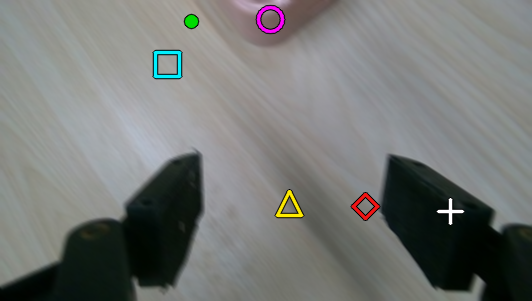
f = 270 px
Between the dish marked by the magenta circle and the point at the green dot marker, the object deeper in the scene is the point at the green dot marker.
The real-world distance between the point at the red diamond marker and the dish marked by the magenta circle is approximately 0.11 meters.
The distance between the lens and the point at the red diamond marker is 0.15 meters.
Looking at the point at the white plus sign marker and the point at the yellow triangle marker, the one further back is the point at the yellow triangle marker.
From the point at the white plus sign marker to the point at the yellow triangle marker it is 0.10 meters.
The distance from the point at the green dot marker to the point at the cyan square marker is 0.03 meters.
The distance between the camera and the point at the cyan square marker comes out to 0.17 meters.
